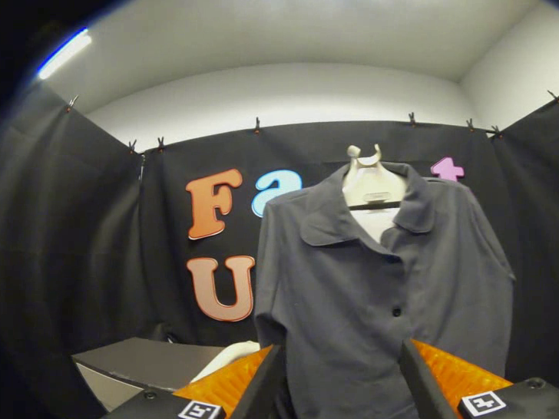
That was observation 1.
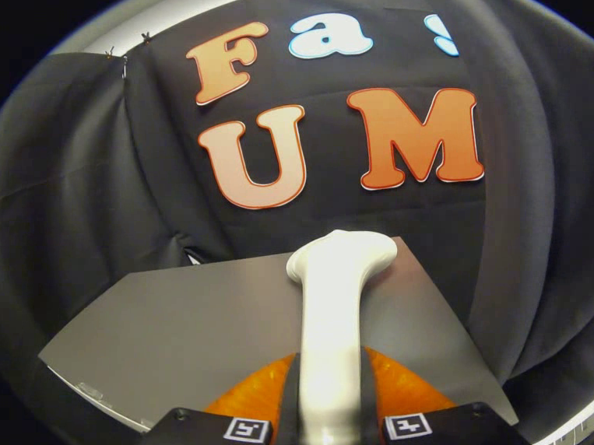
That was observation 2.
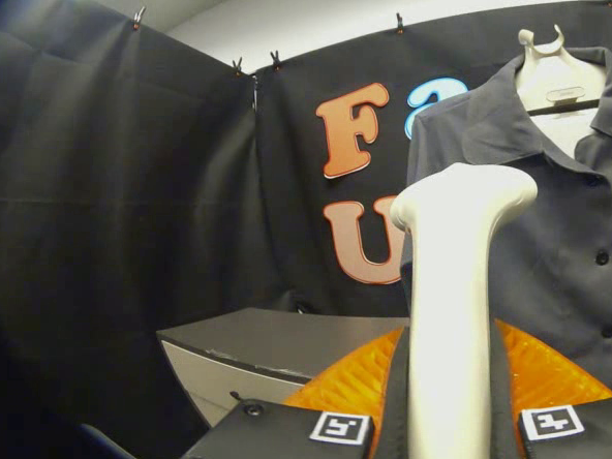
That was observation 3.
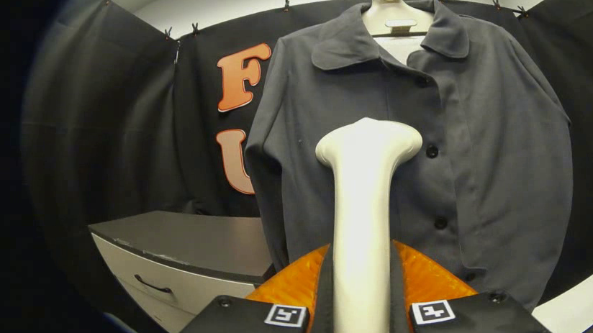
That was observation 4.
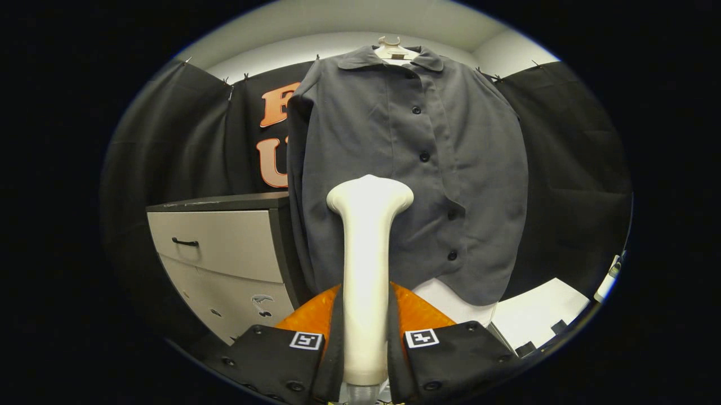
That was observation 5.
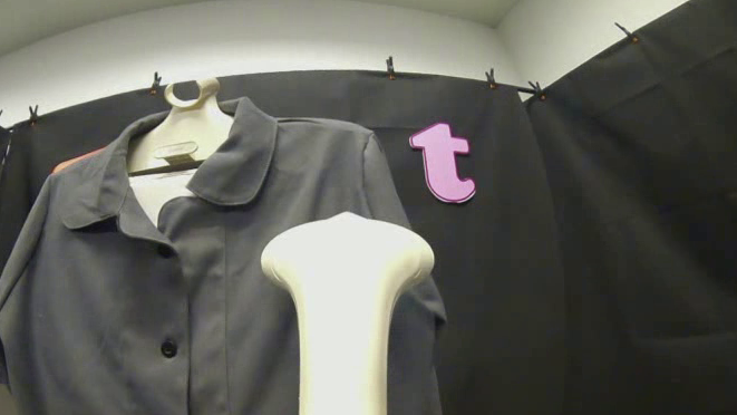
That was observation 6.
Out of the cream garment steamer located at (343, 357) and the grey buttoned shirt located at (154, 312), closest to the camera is the cream garment steamer.
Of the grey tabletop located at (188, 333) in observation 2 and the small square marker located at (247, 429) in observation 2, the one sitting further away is the grey tabletop.
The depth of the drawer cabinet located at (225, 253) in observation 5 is 0.282 metres.
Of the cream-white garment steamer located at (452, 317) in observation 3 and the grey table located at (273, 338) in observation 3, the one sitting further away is the grey table.
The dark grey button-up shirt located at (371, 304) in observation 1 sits 0.347 metres from the camera.
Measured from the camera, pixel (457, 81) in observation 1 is 1.850 metres away.
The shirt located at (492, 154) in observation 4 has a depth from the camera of 0.220 metres.
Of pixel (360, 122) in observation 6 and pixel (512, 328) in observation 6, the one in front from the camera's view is pixel (512, 328) in observation 6.
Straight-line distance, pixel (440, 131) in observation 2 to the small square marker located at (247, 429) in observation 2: 0.738 metres.
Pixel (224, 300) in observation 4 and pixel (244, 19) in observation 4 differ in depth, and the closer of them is pixel (224, 300) in observation 4.
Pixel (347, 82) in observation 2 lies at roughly 0.581 metres from the camera.
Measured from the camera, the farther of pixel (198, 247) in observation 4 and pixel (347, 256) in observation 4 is pixel (198, 247) in observation 4.
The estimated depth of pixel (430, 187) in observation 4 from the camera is 0.235 metres.
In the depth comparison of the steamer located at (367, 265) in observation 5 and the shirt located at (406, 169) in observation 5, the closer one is the steamer.
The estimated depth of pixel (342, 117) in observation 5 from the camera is 0.274 metres.
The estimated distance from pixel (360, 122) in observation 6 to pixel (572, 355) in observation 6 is 1.082 metres.
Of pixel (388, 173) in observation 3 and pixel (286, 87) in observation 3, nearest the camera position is pixel (388, 173) in observation 3.
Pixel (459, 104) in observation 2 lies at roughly 0.521 metres from the camera.
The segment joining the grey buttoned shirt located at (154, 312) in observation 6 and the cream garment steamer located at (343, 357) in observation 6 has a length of 0.231 metres.
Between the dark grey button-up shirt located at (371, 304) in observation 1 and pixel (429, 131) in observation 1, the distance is 1.245 metres.
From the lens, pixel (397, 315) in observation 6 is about 0.278 metres away.
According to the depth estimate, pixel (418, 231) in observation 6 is 1.035 metres from the camera.
